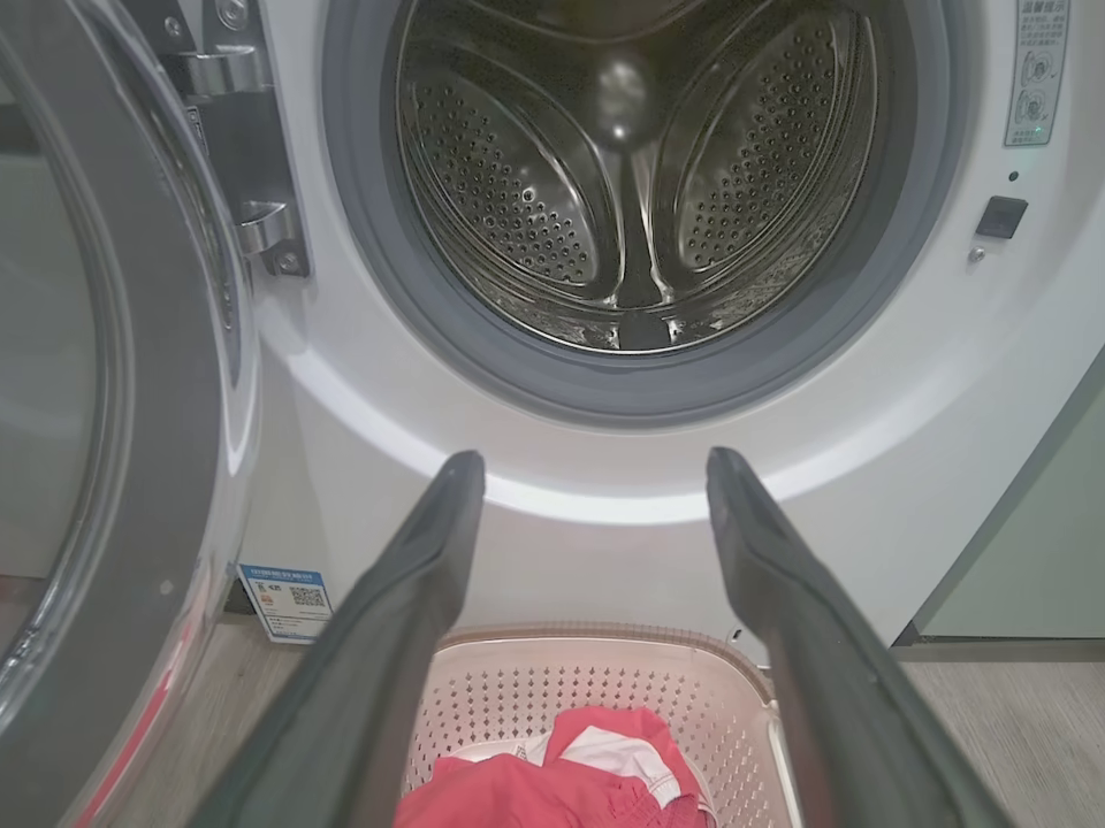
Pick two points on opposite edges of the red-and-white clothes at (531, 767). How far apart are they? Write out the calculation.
Physical size ≈ 20.9 cm
Edges: (433, 767), (691, 767)
Size in the image = 691 − 433 = 258 px
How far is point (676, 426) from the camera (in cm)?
41.0
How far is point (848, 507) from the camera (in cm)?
43.3
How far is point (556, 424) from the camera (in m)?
0.41
